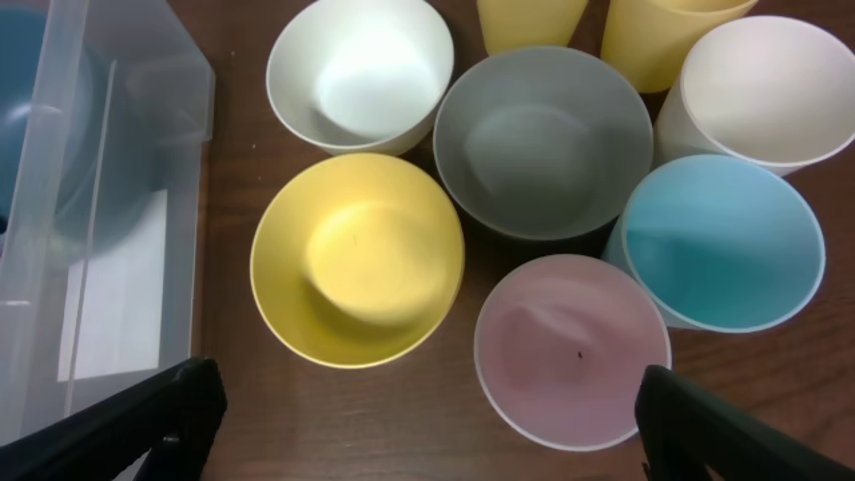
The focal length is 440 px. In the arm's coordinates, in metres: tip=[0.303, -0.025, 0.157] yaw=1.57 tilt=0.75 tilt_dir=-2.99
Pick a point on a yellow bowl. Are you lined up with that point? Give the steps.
Yellow bowl: pixel (357, 261)
Where the gripper would land if it went straight down: (462, 384)
Offset right in the picture: about -0.066 m
Offset up in the picture: about 0.075 m
Picture right, in the arm's axes = (cos(yaw), sin(yaw)) = (cos(1.57), sin(1.57)) = (0.001, 1.000)
Picture up, in the arm's axes = (-sin(yaw), cos(yaw)) = (-1.000, 0.001)
Move = offset right * picture right + offset up * picture up = -0.066 * (0.001, 1.000) + 0.075 * (-1.000, 0.001) = (-0.075, -0.066) m
Target = tip + move = (0.303, -0.025) + (-0.075, -0.066) = (0.228, -0.091) m
Distance to move = sqrt((-0.075)^2 + (-0.066)^2) = 0.100 m
Lined up (within 0.02 m)? 0.100 >= 0.02, so no
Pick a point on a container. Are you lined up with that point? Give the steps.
Container: pixel (134, 120)
Where the gripper would land if it went straight down: (462, 384)
Offset right in the picture: about -0.173 m
Offset up in the picture: about 0.137 m
Picture right, in the arm's axes = (cos(yaw), sin(yaw)) = (cos(1.57), sin(1.57)) = (0.001, 1.000)
Picture up, in the arm's axes = (-sin(yaw), cos(yaw)) = (-1.000, 0.001)
Move = offset right * picture right + offset up * picture up = -0.173 * (0.001, 1.000) + 0.137 * (-1.000, 0.001) = (-0.137, -0.173) m
Target = tip + move = (0.303, -0.025) + (-0.137, -0.173) = (0.166, -0.198) m
Distance to move = sqrt((-0.137)^2 + (-0.173)^2) = 0.221 m
Lined up (within 0.02 m)? 0.221 >= 0.02, so no
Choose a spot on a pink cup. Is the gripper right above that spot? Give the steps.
Pink cup: pixel (572, 350)
Where the gripper would land if it went straight down: (462, 384)
Offset right in the picture: about 0.063 m
Offset up in the picture: about 0.019 m
Picture right, in the arm's axes = (cos(yaw), sin(yaw)) = (cos(1.57), sin(1.57)) = (0.001, 1.000)
Picture up, in the arm's axes = (-sin(yaw), cos(yaw)) = (-1.000, 0.001)
Move = offset right * picture right + offset up * picture up = 0.063 * (0.001, 1.000) + 0.019 * (-1.000, 0.001) = (-0.019, 0.063) m
Target = tip + move = (0.303, -0.025) + (-0.019, 0.063) = (0.284, 0.038) m
Distance to move = sqrt((-0.019)^2 + 0.063^2) = 0.066 m
Lined up (within 0.02 m)? 0.066 >= 0.02, so no
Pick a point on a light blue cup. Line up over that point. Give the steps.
Light blue cup: pixel (722, 241)
Where the gripper would land if it went straight down: (462, 384)
Offset right in the picture: about 0.139 m
Offset up in the picture: about 0.073 m
Picture right, in the arm's axes = (cos(yaw), sin(yaw)) = (cos(1.57), sin(1.57)) = (0.001, 1.000)
Picture up, in the arm's axes = (-sin(yaw), cos(yaw)) = (-1.000, 0.001)
Move = offset right * picture right + offset up * picture up = 0.139 * (0.001, 1.000) + 0.073 * (-1.000, 0.001) = (-0.073, 0.139) m
Target = tip + move = (0.303, -0.025) + (-0.073, 0.139) = (0.230, 0.114) m
Distance to move = sqrt((-0.073)^2 + 0.139^2) = 0.157 m
Lined up before moving (within 0.02 m)? 0.157 >= 0.02, so no
